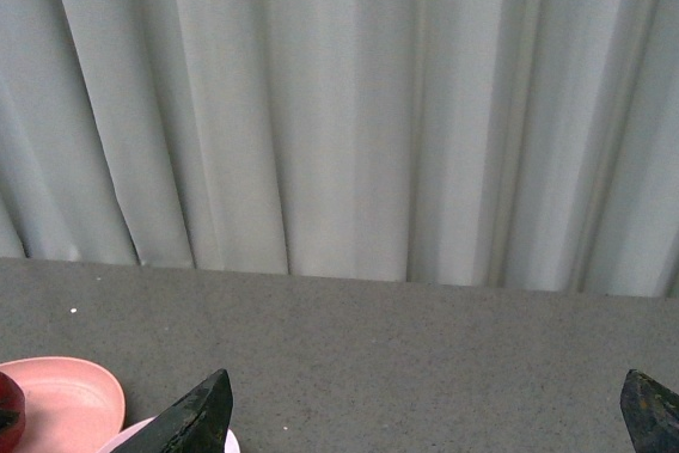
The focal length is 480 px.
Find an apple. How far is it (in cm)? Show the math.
Location: (10, 397)
Edge pixels: (10, 378), (10, 452)
Size in pixels = 452 - 378 = 74 px
True size ~ 6.8 cm
Depth = focal length * true size / size in pixels = 480 * 6.8 / 74 = 44.1 cm
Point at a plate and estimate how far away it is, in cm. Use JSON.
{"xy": [73, 397], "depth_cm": 48.4}
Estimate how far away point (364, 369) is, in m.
0.53
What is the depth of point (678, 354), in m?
0.56
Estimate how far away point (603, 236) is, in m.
0.69
